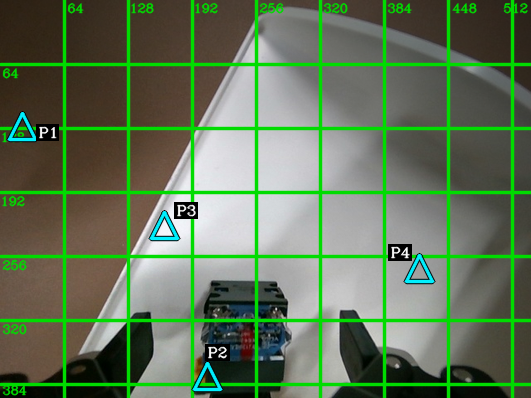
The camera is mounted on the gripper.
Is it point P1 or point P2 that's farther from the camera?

point P1

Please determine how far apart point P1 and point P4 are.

32.0 cm

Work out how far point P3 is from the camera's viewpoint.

14.8 cm

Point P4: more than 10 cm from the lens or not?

yes

